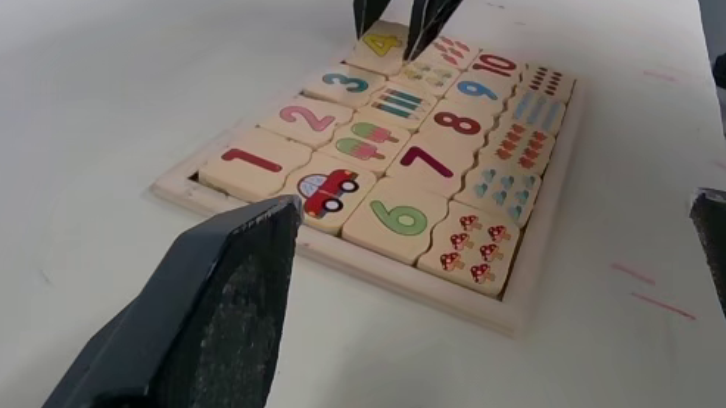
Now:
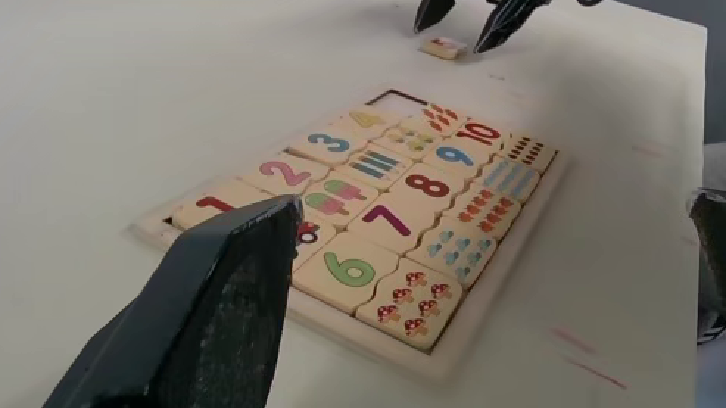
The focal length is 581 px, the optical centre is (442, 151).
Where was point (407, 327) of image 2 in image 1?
[473, 274]
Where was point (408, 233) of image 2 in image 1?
[450, 174]
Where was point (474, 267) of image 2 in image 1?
[525, 205]
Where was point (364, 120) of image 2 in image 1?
[375, 56]
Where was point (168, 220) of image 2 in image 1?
[194, 177]
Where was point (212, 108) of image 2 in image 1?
[211, 51]
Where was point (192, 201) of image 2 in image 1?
[216, 154]
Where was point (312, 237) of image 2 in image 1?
[353, 186]
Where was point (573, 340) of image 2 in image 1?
[634, 274]
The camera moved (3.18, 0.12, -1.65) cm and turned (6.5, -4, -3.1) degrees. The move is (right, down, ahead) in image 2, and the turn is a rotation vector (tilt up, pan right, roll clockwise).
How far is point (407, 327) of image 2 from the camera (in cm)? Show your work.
Match in image 1: (473, 274)
Lens distortion: small
With the camera's turn undone = (473, 274) rotated by (-6.5, 4, 3.1) degrees = (507, 349)
Shift in x = 507 − 407 = 100 px
Pixels from centre = 507 − 442 = 65 px
Depth = (focal length × move right − pixels from centre × move ahead) ÷ shift = (581 × 3.18 − 65 × (-1.65)) ÷ 100 = (1847.58 − (-107.25)) ÷ 100 = 1954.83 ÷ 100 = 19.5 cm
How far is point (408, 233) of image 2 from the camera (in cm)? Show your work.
Match in image 1: (450, 174)
Lens distortion: small
With the camera's turn undone = (450, 174) rotated by (-6.5, 4, 3.1) degrees = (488, 242)
Shift in x = 488 − 408 = 80 px
Pixels from centre = 488 − 442 = 46 px
Depth = (focal length × move right − pixels from centre × move ahead) ÷ shift = (581 × 3.18 − 46 × (-1.65)) ÷ 80 = (1847.58 − (-75.9)) ÷ 80 = 1923.48 ÷ 80 = 24.0 cm
